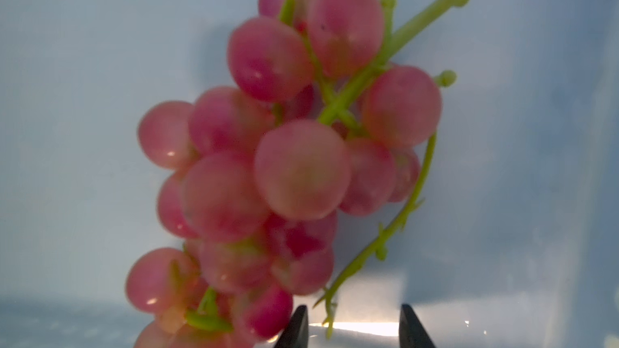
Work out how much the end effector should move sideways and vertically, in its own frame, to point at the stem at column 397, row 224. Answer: right 18 mm / up 28 mm
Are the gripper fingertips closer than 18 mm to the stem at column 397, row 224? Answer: no
